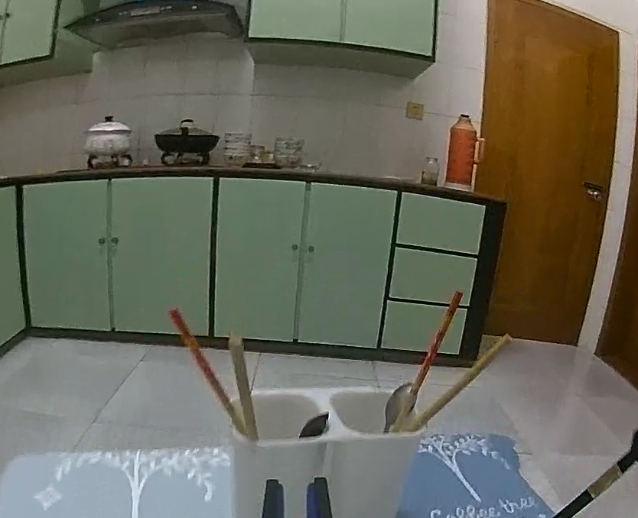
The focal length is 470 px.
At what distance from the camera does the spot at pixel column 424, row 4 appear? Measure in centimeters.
180.5
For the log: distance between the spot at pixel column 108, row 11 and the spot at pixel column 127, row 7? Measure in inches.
3.6
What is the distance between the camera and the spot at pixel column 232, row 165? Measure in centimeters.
196.5
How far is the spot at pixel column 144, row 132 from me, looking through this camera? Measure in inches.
90.9
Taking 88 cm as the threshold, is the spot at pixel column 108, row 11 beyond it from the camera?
yes
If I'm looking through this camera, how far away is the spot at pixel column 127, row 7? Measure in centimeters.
175.8
